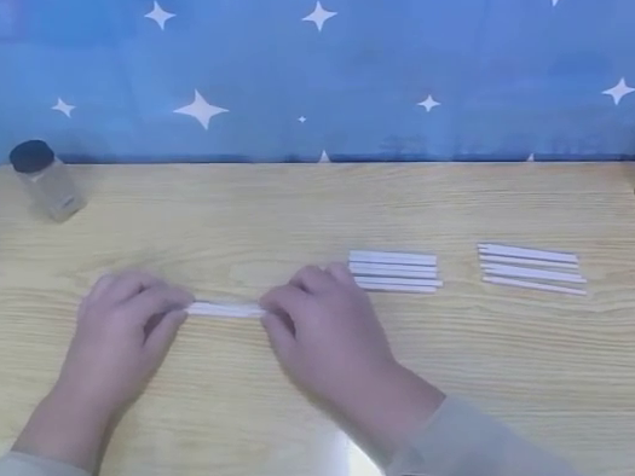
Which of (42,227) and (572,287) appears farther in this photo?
(42,227)

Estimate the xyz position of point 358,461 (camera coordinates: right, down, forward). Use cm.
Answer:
(3.1, 19.5, 48.0)

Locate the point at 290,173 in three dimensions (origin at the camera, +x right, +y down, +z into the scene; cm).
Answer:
(-3.2, -8.5, 67.0)

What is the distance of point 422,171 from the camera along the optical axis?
0.672 meters

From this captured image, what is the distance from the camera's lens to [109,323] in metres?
0.496

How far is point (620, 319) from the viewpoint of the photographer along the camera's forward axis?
54.9 cm

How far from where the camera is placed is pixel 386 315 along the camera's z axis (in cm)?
55.5

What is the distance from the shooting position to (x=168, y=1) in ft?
1.700

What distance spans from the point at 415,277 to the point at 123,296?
0.280 metres

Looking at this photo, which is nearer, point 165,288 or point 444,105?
point 165,288

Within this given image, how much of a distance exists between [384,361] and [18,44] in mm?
518

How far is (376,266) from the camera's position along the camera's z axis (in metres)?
0.584

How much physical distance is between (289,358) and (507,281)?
23.0 centimetres

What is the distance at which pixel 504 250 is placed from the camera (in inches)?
23.46

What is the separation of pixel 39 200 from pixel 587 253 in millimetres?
578

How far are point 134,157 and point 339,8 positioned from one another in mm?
331

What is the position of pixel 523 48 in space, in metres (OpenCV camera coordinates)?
(0.201, -0.205, 0.555)

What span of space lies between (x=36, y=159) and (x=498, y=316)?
0.494 metres

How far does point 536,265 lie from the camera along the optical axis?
585 mm

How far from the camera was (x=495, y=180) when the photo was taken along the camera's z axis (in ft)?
2.141
